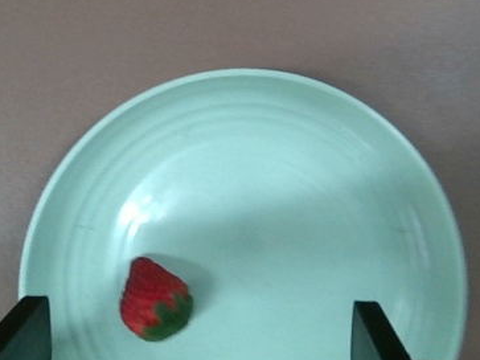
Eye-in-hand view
Q: Which horizontal and vertical shift centers the end effector on the plate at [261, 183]?
Options: left: 2.3 cm; down: 3.2 cm | right: 2.3 cm; down: 3.2 cm | left: 2.3 cm; up: 3.2 cm | right: 2.3 cm; up: 3.2 cm
A: right: 2.3 cm; up: 3.2 cm
Q: What's the approach-axis offset to the plate from the fingertips?
Options: 4.8 cm | 8.8 cm
A: 8.8 cm
Q: if the hand moves 4 cm straight ahead, does it still fall short of the red strawberry
Options: No | Yes
A: Yes
